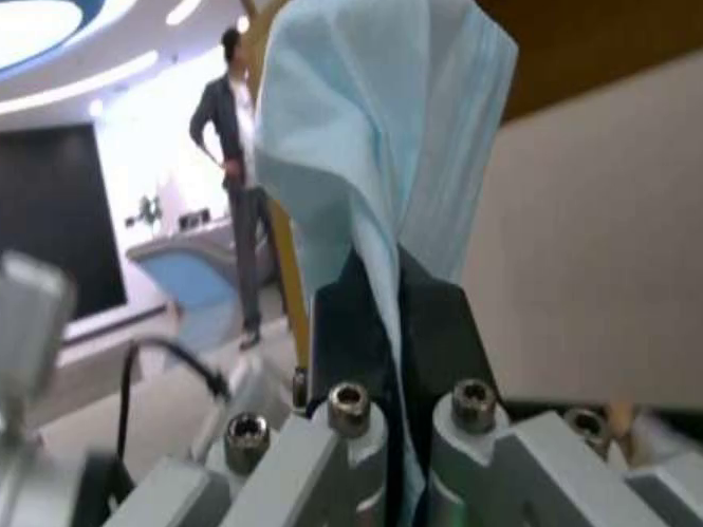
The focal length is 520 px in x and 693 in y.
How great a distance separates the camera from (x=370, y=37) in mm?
133

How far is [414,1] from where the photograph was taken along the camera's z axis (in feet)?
0.439

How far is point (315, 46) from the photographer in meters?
0.132

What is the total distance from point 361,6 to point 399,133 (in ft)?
0.085

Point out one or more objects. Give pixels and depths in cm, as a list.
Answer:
- blue mask (385, 106): 13.6 cm

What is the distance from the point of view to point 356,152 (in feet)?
0.422

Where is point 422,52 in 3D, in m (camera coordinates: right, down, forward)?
(0.018, -0.041, 0.135)

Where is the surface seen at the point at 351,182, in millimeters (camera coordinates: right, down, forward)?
(0, -15, 126)

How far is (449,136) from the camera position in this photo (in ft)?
0.475

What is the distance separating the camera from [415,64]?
135 millimetres

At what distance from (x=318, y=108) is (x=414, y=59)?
0.088 feet

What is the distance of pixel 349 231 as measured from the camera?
0.442ft

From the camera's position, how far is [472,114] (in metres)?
0.146
